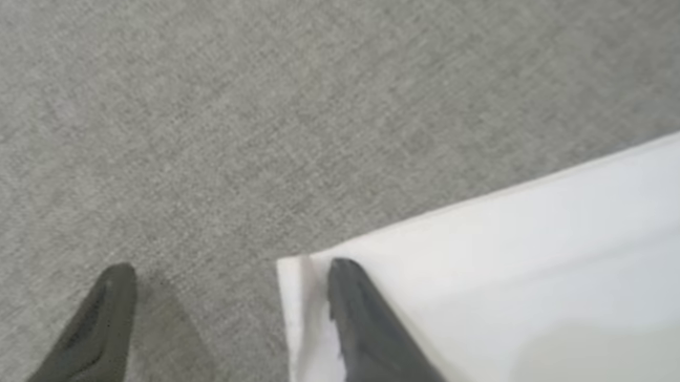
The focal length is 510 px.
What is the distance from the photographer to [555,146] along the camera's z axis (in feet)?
0.358

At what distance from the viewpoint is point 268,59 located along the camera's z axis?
112mm

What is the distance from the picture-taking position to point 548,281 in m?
0.102

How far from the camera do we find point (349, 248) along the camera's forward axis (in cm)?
10.2

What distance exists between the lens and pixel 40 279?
97 mm

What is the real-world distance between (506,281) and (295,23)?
0.223 ft

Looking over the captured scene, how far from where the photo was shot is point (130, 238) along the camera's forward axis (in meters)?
0.101

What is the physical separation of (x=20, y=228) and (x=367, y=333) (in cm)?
7.7

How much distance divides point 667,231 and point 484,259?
0.108ft

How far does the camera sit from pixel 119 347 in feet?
0.246

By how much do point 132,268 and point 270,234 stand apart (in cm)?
2.8

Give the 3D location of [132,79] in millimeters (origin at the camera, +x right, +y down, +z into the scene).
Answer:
(-46, -26, 111)

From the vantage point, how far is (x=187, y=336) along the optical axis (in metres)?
0.097

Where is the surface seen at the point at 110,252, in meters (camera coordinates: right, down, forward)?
(-0.048, 0.013, 0.100)

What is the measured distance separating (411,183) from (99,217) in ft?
0.214

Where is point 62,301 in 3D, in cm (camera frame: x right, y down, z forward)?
(-5.7, 2.3, 9.6)

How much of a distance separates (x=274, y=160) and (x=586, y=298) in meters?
0.063

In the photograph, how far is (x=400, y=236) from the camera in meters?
0.103
